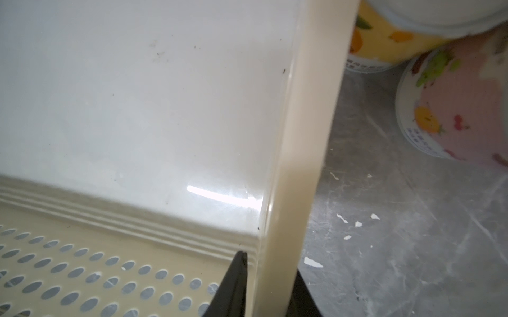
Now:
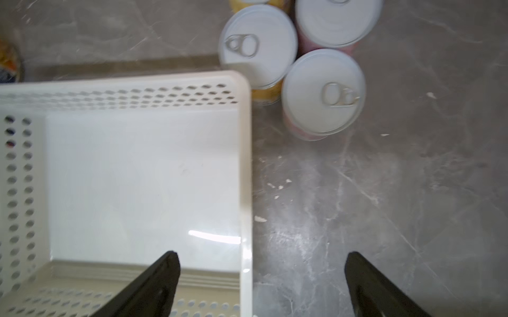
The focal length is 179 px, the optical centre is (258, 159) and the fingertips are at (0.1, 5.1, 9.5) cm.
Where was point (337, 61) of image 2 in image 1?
out of view
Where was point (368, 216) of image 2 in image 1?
[496, 290]
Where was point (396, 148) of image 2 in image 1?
out of view
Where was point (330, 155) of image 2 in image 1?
[466, 189]
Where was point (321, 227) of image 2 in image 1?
[409, 290]
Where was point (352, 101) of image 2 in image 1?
out of view
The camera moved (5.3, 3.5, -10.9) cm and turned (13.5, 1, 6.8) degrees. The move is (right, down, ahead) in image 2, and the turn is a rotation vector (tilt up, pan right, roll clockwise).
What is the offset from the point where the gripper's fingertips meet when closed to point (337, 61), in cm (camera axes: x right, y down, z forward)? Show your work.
In image 1: out of view, so can't triangulate
Depth by eye ≈ 17.1 cm
Right of the camera ≈ 7.6 cm
Down from the camera ≈ -8.7 cm
From the fingertips = (right, down, depth) - fingertips = (7.6, -8.7, 17.1) - (0.1, 5.1, 9.5) = (7.5, -13.8, 7.6) cm
Would the fingertips close on that exact spot? no
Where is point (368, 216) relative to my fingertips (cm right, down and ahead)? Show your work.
In image 1: (496, 290)
Lens distortion: small
Without the rotation = (496, 290) rotated by (-13.5, -1, -6.8) degrees = (556, 326)
Disparity in x = 556 - 368 = 188 px
Pixels from centre = 556 - 258 = 298 px
Depth = (focal length * move right - pixels from centre * move ahead) / disparity = (179 * 5.3 - 298 * (-10.9)) / 188 = (948.7 - (-3248.2)) / 188 = 4196.9 / 188 = 22.3 cm
Right of the camera ≈ 13.8 cm
Down from the camera ≈ 6.6 cm
From the fingertips = (right, down, depth) - fingertips = (13.8, 6.6, 22.3) - (0.1, 5.1, 9.5) = (13.7, 1.5, 12.8) cm
Would the fingertips close on that exact spot? no
